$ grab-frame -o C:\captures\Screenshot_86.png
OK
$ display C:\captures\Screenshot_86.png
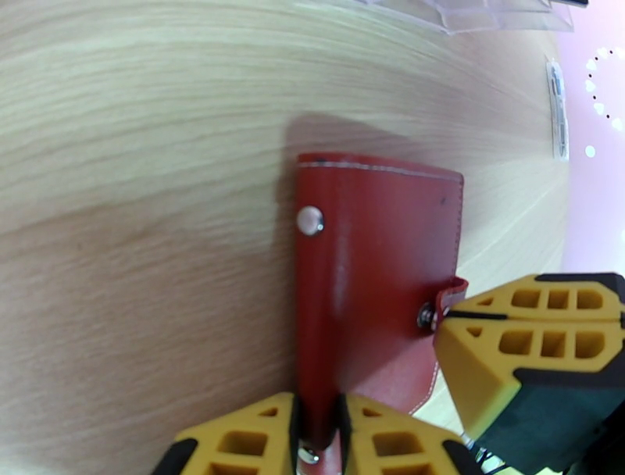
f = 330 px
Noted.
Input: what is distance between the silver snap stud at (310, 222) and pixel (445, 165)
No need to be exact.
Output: Close to 3 inches.
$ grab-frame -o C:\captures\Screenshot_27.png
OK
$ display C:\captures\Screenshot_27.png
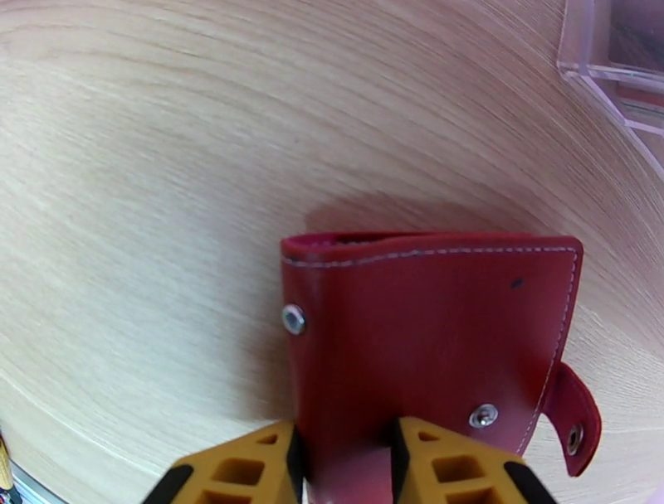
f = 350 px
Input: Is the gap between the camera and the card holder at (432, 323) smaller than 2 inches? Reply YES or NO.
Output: NO
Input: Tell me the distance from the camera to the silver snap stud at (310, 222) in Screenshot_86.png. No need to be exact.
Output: Around 3 inches.
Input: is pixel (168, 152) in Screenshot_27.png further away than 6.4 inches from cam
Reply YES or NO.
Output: NO
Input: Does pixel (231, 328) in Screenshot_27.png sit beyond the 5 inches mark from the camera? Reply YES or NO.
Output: NO
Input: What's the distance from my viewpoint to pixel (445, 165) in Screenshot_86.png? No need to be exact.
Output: Around 5 inches.
